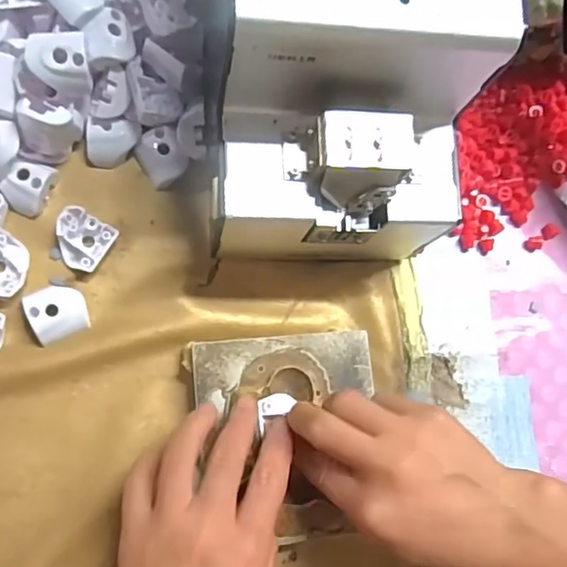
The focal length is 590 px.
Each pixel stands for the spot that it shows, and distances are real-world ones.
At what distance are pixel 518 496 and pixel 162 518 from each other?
0.541ft

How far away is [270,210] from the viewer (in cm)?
29.8

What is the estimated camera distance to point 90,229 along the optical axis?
0.347m

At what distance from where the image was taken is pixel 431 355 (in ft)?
1.230

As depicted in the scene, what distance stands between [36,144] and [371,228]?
7.67 inches

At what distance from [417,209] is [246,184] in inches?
3.55

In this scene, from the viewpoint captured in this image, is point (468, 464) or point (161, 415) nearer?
point (468, 464)

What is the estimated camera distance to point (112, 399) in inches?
13.17

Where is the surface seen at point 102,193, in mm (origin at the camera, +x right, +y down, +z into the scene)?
(-110, -52, 365)

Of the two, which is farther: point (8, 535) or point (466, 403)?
point (466, 403)

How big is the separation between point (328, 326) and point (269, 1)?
0.185 metres

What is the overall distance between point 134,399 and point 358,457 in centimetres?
14.2

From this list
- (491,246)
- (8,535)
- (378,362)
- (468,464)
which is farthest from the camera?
(491,246)

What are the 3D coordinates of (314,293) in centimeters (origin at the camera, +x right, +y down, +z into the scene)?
(2.0, 0.9, 37.4)

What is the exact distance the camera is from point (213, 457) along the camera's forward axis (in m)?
0.272

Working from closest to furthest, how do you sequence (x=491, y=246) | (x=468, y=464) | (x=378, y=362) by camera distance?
1. (x=468, y=464)
2. (x=378, y=362)
3. (x=491, y=246)

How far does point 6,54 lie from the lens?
1.083 ft

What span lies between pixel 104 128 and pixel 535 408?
32.2cm

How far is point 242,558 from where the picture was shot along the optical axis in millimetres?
248

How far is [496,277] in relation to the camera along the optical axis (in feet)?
1.332

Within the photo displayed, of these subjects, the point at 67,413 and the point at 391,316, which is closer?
the point at 67,413

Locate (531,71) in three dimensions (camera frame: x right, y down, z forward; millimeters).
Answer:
(175, -145, 440)

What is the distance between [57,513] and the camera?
31.1cm
